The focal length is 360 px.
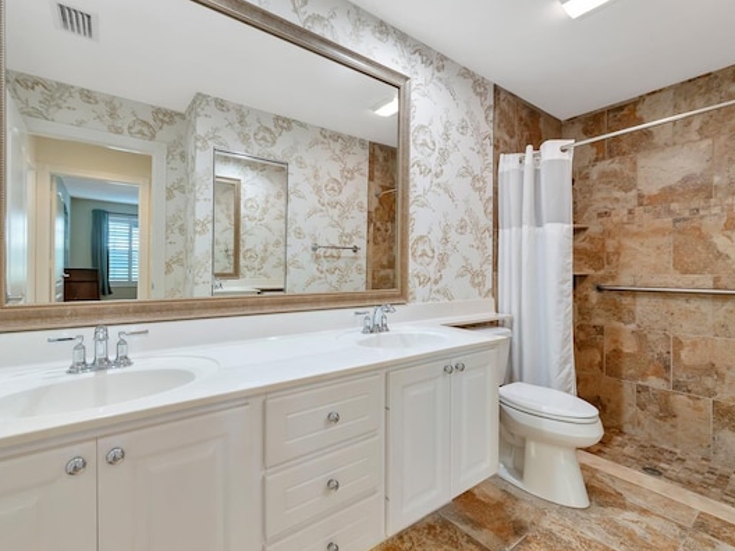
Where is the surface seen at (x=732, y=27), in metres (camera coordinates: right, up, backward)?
(1.77, 1.20, -1.75)

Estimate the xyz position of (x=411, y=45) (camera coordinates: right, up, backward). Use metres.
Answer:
(0.23, 1.20, -1.84)

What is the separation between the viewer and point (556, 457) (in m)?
1.73

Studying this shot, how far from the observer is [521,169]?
87.5 inches

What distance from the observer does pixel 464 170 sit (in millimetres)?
2120

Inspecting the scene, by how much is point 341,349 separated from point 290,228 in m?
0.58

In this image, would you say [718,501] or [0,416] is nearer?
[0,416]

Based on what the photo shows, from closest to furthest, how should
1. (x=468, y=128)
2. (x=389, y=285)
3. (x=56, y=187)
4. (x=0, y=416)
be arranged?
1. (x=0, y=416)
2. (x=56, y=187)
3. (x=389, y=285)
4. (x=468, y=128)

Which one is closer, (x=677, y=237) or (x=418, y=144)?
(x=418, y=144)

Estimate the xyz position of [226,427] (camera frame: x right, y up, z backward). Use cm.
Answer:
(-34, -36, -84)

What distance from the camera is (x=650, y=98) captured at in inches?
93.8

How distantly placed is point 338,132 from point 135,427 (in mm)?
1390

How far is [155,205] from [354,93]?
1019 millimetres

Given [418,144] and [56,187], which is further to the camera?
[418,144]

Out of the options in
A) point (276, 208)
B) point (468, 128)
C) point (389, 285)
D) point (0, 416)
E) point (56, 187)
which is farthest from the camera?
point (468, 128)

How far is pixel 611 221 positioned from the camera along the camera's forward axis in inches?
102

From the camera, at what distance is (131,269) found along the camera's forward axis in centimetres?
116

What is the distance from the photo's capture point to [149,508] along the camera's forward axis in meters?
0.75

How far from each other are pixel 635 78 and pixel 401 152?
1626mm

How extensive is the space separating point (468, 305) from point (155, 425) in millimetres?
1752

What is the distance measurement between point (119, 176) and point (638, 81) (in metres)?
2.85

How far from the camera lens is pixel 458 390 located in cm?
136

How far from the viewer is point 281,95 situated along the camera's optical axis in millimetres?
1472
